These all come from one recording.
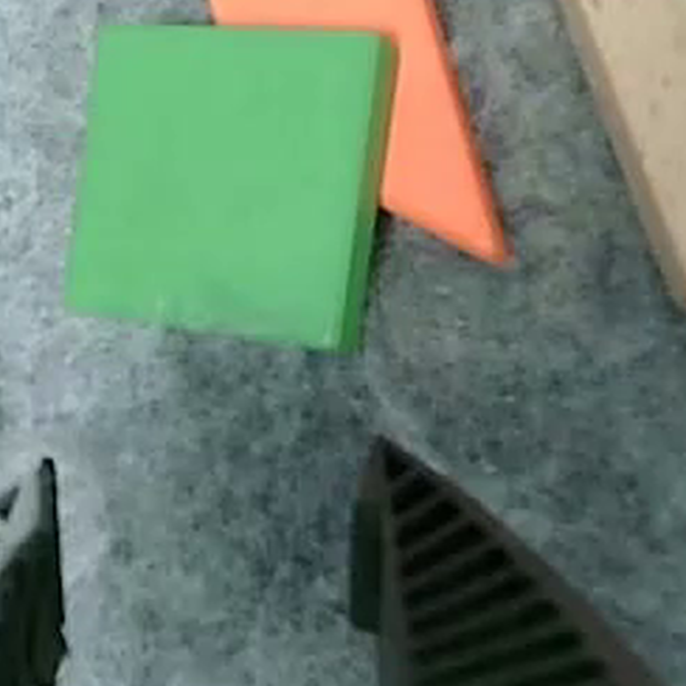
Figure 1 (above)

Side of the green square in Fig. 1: left.
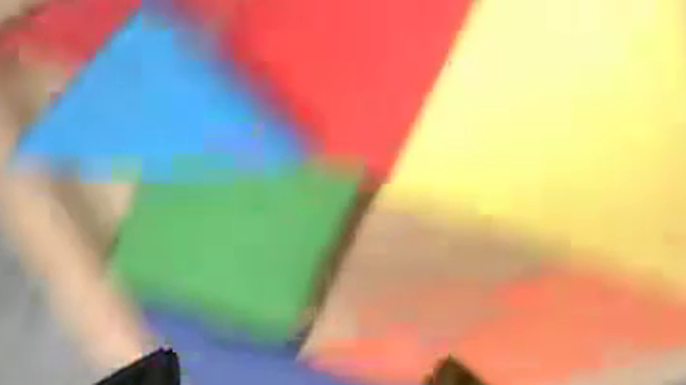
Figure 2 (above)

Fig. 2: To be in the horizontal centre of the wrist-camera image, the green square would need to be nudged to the right.
